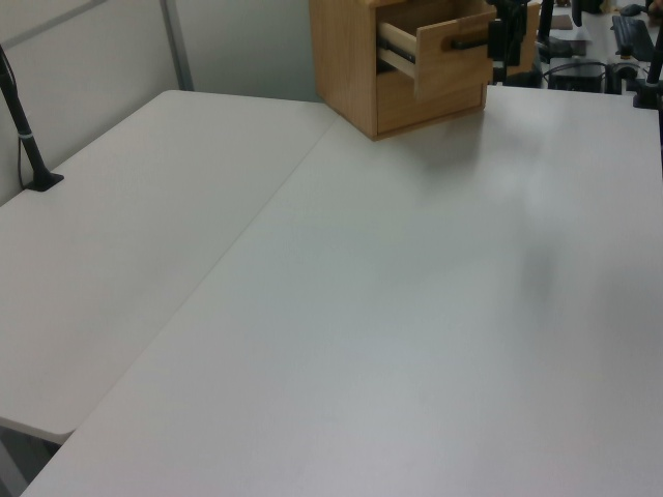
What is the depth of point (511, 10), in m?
0.993
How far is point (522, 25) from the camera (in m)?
1.048
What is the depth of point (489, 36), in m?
0.988
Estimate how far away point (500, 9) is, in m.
0.990
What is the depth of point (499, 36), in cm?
98.1
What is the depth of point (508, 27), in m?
1.001
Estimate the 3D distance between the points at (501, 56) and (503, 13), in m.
0.066
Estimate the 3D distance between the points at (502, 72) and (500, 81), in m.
0.014
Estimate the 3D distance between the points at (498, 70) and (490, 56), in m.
0.034
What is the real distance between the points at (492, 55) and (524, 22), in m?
0.132
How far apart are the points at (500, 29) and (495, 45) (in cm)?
4.4
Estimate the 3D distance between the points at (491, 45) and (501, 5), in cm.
6.0
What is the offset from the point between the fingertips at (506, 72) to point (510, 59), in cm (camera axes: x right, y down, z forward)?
1.4, -3.0, 2.5
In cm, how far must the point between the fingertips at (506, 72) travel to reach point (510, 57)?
4.3
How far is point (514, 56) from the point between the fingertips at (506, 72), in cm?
4.4
